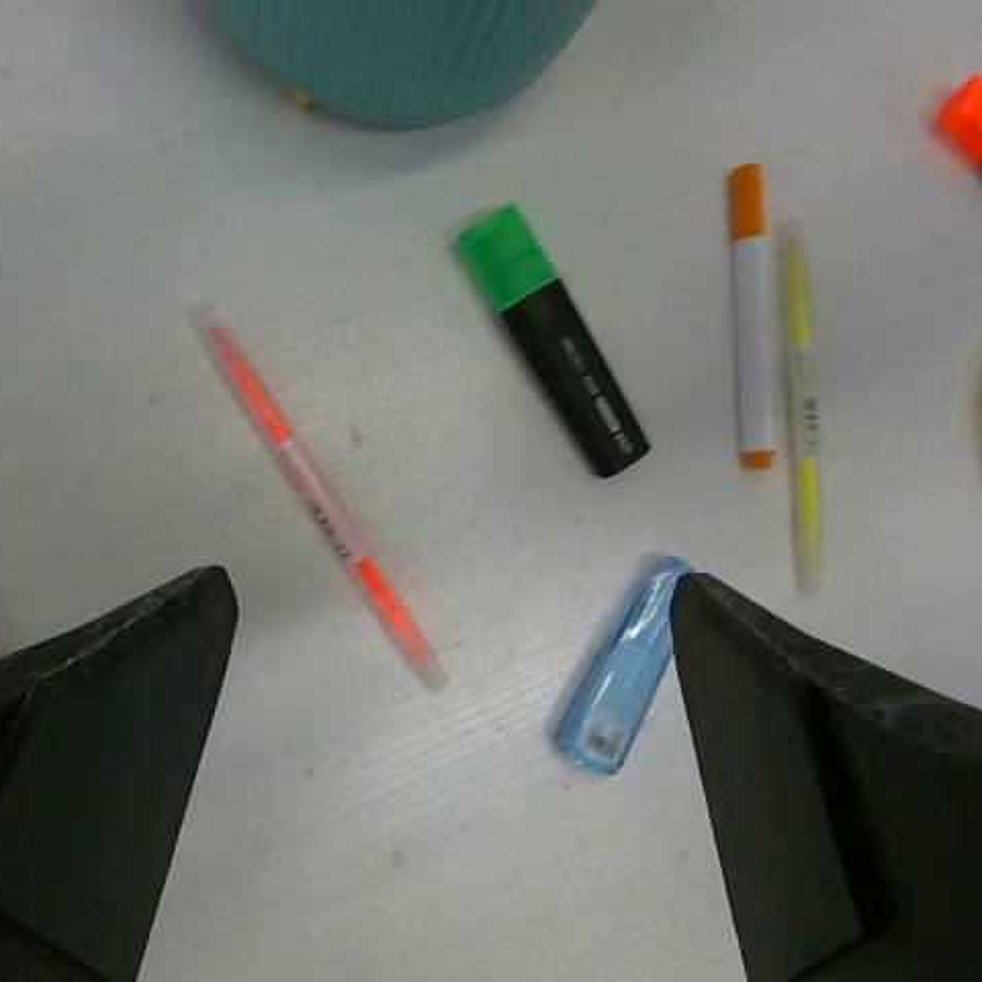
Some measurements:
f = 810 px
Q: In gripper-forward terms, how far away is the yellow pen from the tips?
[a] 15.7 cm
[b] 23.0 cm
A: a
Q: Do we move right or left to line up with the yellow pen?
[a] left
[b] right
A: b
